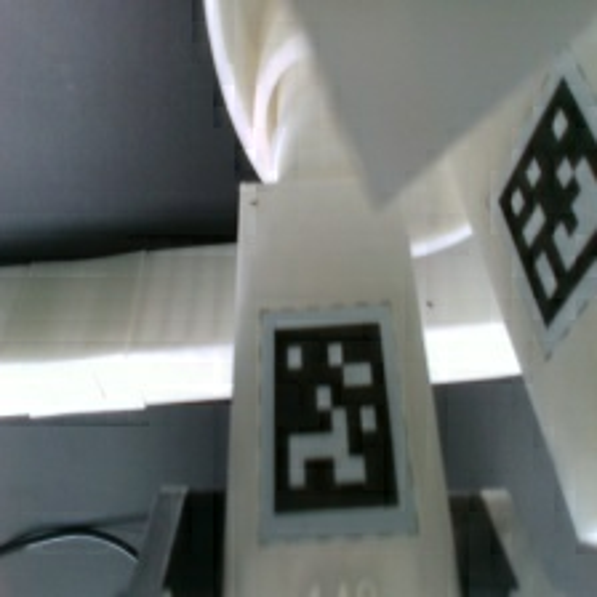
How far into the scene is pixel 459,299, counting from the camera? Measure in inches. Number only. 6.0
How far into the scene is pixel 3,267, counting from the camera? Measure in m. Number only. 0.179
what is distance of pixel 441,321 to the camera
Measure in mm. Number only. 150
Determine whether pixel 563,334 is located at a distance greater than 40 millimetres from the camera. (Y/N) Y
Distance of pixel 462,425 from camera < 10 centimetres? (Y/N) N
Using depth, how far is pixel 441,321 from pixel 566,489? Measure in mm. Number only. 70
